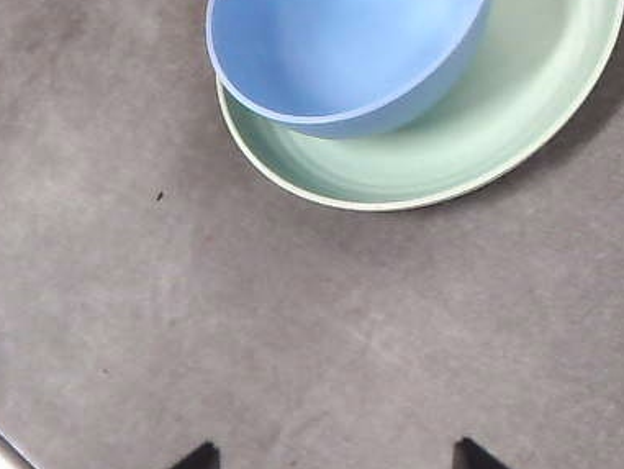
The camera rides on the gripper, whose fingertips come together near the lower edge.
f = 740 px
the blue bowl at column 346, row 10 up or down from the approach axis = Up
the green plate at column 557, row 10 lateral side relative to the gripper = Right
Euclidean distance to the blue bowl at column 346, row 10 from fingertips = 0.310 m
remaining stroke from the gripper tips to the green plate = 0.262 m
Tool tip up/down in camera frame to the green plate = Up
